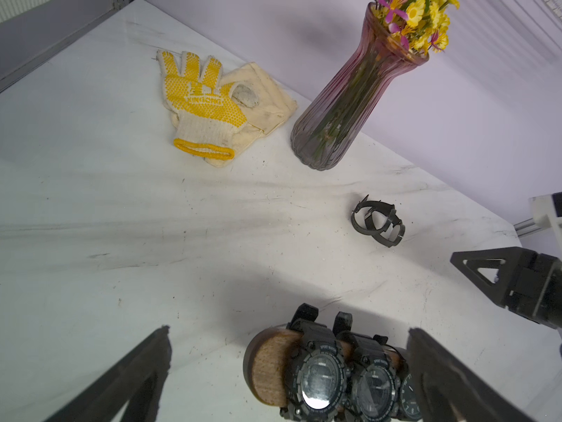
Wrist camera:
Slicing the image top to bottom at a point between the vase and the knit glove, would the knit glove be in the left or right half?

left

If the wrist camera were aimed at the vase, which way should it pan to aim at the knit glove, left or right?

left

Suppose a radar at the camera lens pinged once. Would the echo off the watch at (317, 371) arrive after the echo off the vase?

no

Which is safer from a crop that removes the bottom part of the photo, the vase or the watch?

the vase

